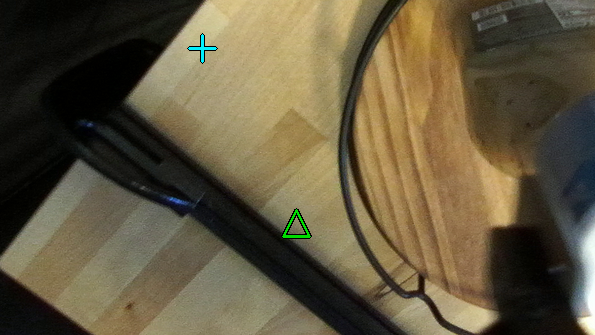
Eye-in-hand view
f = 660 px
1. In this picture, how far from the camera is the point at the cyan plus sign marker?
~38.4 centimetres
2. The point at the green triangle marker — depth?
~41.5 centimetres
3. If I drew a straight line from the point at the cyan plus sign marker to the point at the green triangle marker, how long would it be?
~11.9 centimetres
